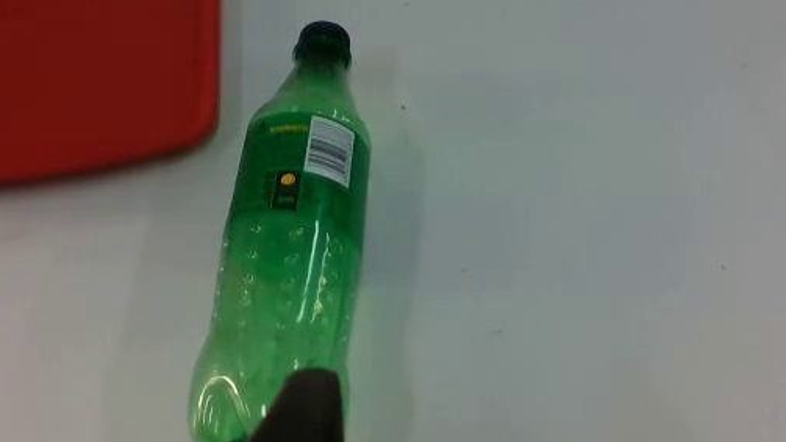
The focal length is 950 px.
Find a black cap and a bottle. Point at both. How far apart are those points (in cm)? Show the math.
Black cap: at (321, 36), depth ≈ 50.7 cm
Bottle: at (286, 286), depth ≈ 38.7 cm
Offset in the image plane ≈ 11.9 cm
Depth offset = 50.7 - 38.7 = 12.0 cm
Total distance = √(offset in the image plane² + depth offset²) = √(11.9² + 12.0²) = 16.9 cm
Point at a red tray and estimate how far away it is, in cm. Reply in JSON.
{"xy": [58, 52], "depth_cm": 55.2}
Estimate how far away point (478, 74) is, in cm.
54.7
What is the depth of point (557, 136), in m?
0.52
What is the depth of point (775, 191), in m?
0.49
